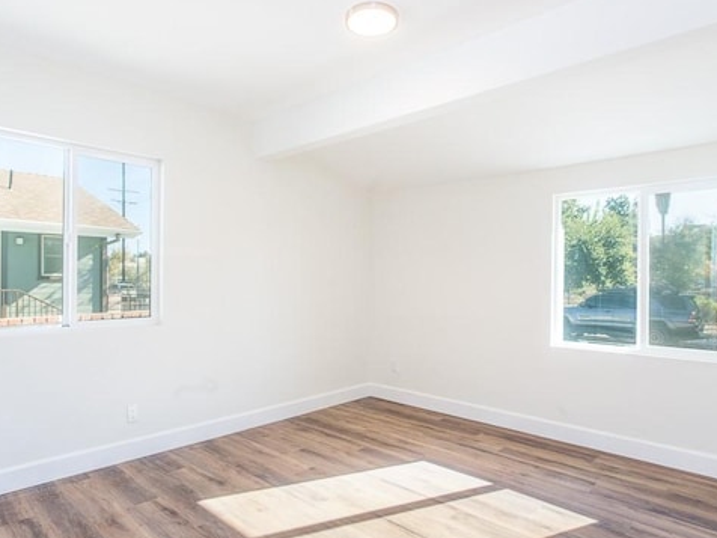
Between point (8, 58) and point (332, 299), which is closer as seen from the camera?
point (8, 58)

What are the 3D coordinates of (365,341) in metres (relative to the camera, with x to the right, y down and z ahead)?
(0.06, 0.79, 5.33)

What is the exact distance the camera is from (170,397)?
357 centimetres

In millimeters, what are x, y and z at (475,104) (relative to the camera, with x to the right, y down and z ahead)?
(673, -954, 2939)

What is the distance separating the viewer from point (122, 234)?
3.40 m

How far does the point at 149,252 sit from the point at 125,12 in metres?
1.66

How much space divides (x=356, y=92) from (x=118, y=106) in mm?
1625

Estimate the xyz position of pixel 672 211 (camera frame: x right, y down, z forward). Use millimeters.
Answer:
(2243, -407, 3699)

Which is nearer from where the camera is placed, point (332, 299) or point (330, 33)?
point (330, 33)

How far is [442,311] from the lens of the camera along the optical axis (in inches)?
188

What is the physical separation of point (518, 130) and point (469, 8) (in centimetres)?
126

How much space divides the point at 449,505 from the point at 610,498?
3.20 ft

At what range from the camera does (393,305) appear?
17.0 feet

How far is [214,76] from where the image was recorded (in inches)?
125

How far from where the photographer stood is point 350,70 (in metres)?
3.10

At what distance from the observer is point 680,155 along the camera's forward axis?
140 inches

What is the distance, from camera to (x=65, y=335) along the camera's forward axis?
9.92 feet

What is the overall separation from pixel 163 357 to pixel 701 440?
3735 millimetres

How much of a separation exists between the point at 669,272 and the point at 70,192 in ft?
13.8

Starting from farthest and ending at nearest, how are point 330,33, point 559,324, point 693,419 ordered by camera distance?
point 559,324 → point 693,419 → point 330,33

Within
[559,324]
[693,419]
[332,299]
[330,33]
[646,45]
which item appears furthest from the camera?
[332,299]

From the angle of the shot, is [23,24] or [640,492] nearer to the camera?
[23,24]

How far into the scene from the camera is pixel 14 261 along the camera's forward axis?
287cm
